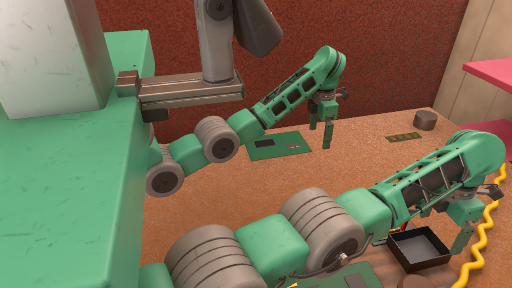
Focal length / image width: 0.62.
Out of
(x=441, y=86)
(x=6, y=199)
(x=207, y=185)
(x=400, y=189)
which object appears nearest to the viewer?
(x=6, y=199)

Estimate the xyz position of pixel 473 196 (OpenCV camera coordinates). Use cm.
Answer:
(44.6, 10.8, 66.2)

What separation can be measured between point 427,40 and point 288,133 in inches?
41.48

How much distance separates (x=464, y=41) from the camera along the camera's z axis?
1854 millimetres

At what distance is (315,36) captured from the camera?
1.691 metres

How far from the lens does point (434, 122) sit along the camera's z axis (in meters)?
1.551

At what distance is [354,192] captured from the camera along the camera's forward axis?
51.8cm

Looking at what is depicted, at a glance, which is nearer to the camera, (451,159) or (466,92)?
(451,159)

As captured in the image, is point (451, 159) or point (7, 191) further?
point (451, 159)

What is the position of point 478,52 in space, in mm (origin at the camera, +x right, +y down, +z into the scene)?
(1226, -504, 1778)

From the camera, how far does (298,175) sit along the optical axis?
4.286 ft

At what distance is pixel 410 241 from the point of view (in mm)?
1018

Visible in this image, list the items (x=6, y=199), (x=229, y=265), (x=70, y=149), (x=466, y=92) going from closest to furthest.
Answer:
(x=6, y=199), (x=70, y=149), (x=229, y=265), (x=466, y=92)

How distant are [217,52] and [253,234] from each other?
24.2 centimetres

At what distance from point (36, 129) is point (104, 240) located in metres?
0.201

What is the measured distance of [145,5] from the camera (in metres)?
1.417

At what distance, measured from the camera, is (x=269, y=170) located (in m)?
1.333

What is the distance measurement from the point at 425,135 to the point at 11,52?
63.29 inches

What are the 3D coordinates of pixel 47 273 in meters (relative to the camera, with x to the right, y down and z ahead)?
(-0.136, 0.084, 0.210)

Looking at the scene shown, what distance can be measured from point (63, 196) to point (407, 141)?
4.938ft

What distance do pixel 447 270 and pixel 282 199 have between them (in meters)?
0.550

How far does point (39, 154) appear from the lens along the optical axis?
0.317 m

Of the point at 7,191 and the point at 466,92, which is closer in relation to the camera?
the point at 7,191
